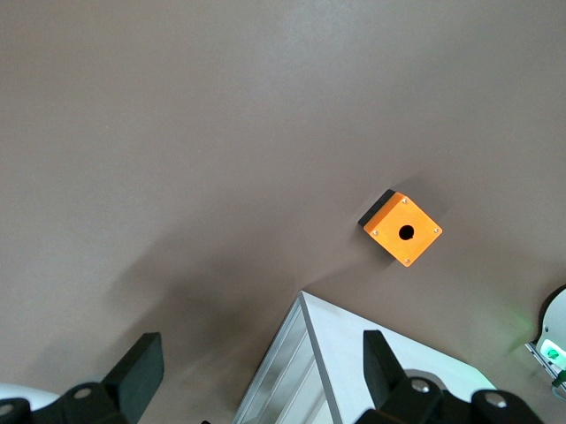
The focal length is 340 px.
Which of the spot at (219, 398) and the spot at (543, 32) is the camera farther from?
The spot at (219, 398).
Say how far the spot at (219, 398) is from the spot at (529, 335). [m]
0.548 m.
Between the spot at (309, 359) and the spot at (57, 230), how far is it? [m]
0.408 m.
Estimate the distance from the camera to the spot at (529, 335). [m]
0.590 m.
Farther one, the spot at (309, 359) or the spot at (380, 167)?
The spot at (380, 167).
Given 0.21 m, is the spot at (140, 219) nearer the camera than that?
Nope.
